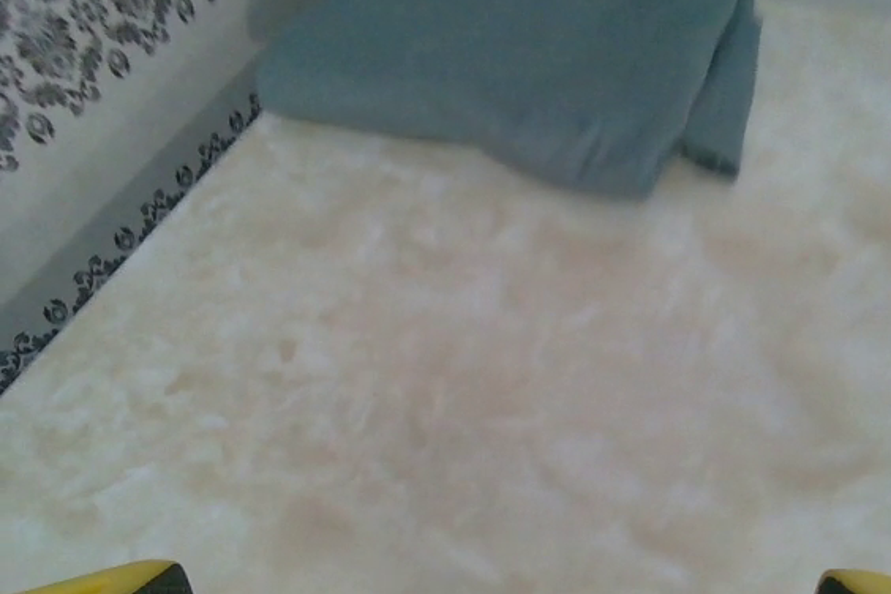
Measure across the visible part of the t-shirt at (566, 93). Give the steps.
Actual size ≈ 27.9 cm
Endpoints: (261, 93), (752, 93)
Size in pixels = 752 - 261 = 491 px
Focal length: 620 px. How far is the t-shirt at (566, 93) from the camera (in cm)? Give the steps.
Depth = focal length · actual size / size in pixels = 620 · 27.9 / 491 = 35.2 cm
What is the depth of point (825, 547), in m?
0.223
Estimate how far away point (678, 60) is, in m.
0.327
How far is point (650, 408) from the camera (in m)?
0.257
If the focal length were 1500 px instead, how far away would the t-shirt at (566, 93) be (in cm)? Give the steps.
Depth = focal length · actual size / size in pixels = 1500 · 27.9 / 491 = 85.2 cm
